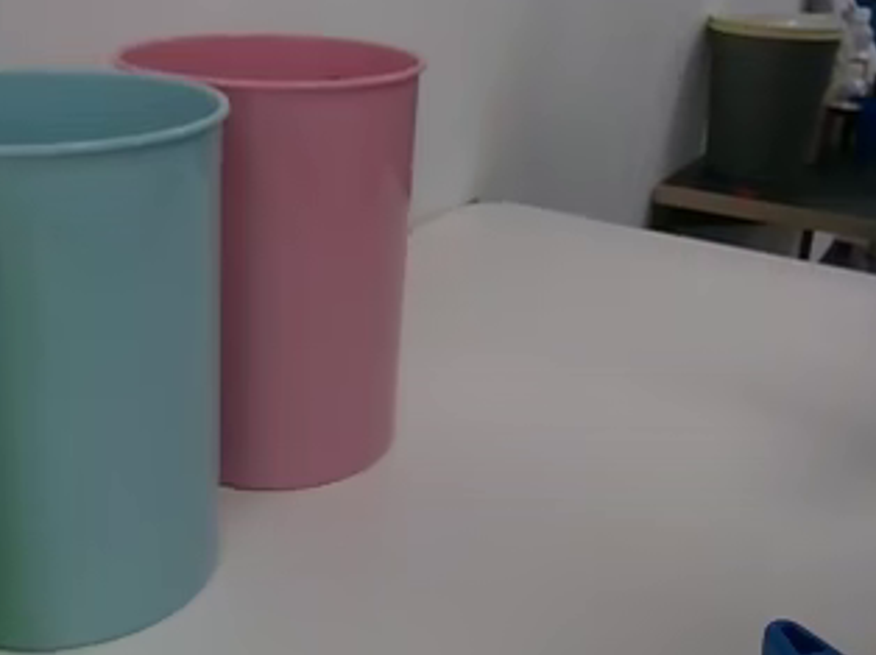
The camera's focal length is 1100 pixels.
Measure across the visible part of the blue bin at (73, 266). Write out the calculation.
Physical span ≈ 26.7 cm
Edges: (25, 71), (25, 648)
Apparent span = 648 − 71 = 577 px
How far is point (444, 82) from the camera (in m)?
1.026
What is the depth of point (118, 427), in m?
0.443
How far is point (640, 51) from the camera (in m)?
1.473
